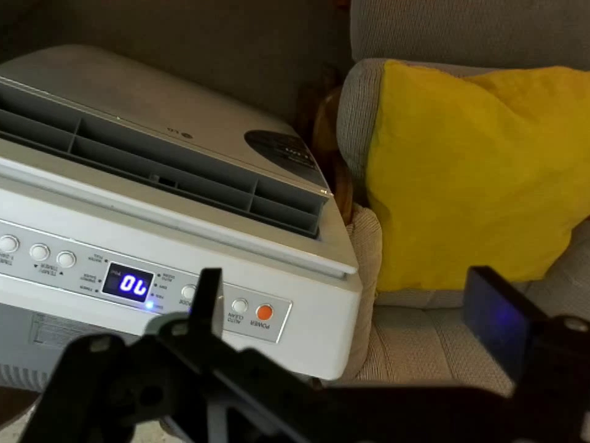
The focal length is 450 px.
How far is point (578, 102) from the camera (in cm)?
67.4
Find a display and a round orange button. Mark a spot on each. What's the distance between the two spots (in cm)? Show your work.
Display: at (128, 280), depth ≈ 42.0 cm
Round orange button: at (265, 309), depth ≈ 45.3 cm
Difference across the image ≈ 13.2 cm
Depth difference = 45.3 − 42.0 = 3.3 cm
Distance = √(difference across the image² + depth difference²) = √(13.2² + 3.3²) = 13.6 cm
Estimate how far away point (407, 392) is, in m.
0.095
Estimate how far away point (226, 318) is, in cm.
44.8
